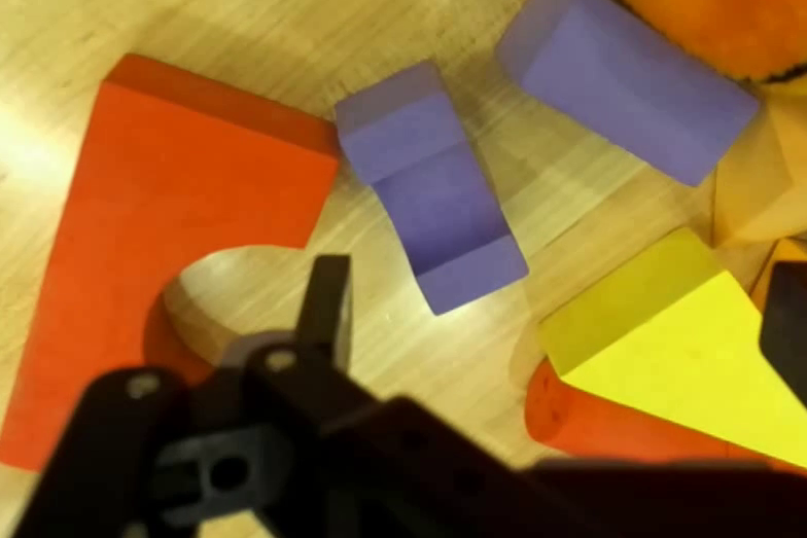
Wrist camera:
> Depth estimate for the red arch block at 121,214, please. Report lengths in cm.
approximately 23.6 cm
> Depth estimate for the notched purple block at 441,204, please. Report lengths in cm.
approximately 26.3 cm
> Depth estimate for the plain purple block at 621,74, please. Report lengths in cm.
approximately 23.3 cm
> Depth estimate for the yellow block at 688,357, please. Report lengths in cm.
approximately 28.7 cm
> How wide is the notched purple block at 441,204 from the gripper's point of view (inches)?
approximately 1.4 in
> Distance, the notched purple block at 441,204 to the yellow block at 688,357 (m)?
approximately 0.113 m
